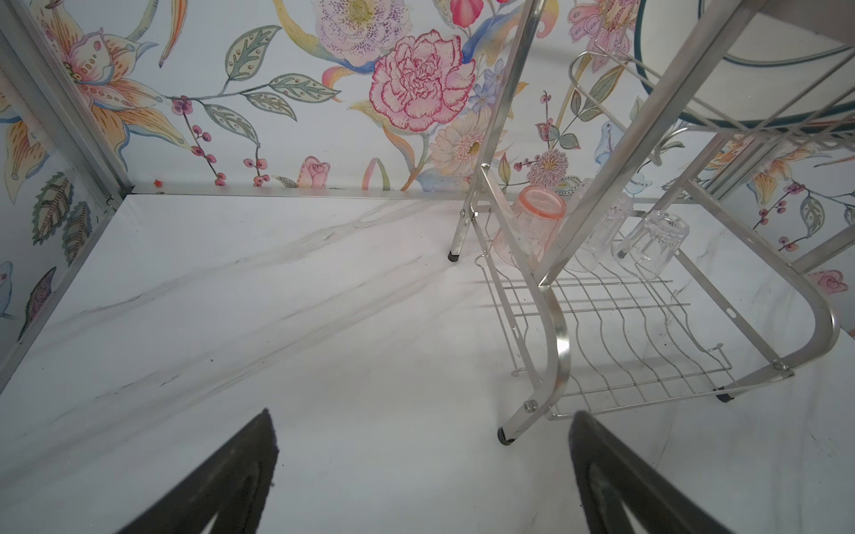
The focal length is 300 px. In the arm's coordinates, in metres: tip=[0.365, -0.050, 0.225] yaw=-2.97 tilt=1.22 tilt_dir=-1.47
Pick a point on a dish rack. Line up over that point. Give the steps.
Dish rack: pixel (619, 354)
Going straight down, the gripper lands at: (375, 513)
Error right in the picture ≈ 0.303 m
Error up in the picture ≈ 0.152 m
Picture right, in the arm's axes = (cos(yaw), sin(yaw)) = (cos(-2.97), sin(-2.97)) = (-0.985, -0.171)
Picture up, in the arm's axes = (-sin(yaw), cos(yaw)) = (0.171, -0.985)
Move = error right × picture right + error up × picture up = 0.303 × (-0.985, -0.171) + 0.152 × (0.171, -0.985) = (-0.272, -0.202) m
New position = tip + move = (0.365, -0.050) + (-0.272, -0.202) = (0.093, -0.252) m
Distance to move = √((-0.272)² + (-0.202)²) = 0.339 m
Lined up before moving (within 0.02 m)? 0.339 ≥ 0.02, so no
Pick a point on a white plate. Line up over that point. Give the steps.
White plate: pixel (779, 56)
Going straight down, the gripper lands at: (375, 513)
Error right in the picture ≈ 0.193 m
Error up in the picture ≈ 0.163 m
Picture right, in the arm's axes = (cos(yaw), sin(yaw)) = (cos(-2.97), sin(-2.97)) = (-0.985, -0.171)
Picture up, in the arm's axes = (-sin(yaw), cos(yaw)) = (0.171, -0.985)
Move = error right × picture right + error up × picture up = 0.193 × (-0.985, -0.171) + 0.163 × (0.171, -0.985) = (-0.162, -0.194) m
New position = tip + move = (0.365, -0.050) + (-0.162, -0.194) = (0.203, -0.244) m
Distance to move = √((-0.162)² + (-0.194)²) = 0.253 m
Lined up before moving (within 0.02 m)? 0.253 ≥ 0.02, so no
